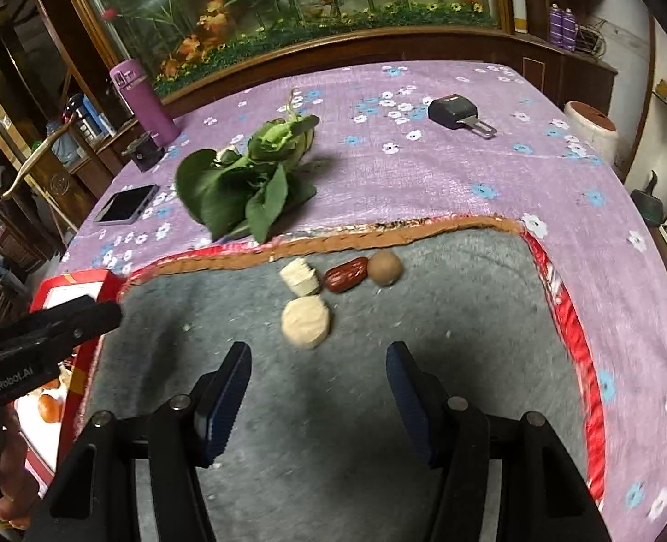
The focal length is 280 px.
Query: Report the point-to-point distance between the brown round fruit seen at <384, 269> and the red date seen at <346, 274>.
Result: Just about 25 mm.
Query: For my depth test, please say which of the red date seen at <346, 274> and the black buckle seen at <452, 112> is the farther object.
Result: Looks like the black buckle.
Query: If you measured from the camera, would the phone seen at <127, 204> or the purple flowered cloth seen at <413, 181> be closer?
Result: Should be the purple flowered cloth.
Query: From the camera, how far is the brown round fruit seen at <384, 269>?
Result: Maybe 168 mm.
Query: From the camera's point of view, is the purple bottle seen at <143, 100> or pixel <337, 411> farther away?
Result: The farther one is the purple bottle seen at <143, 100>.
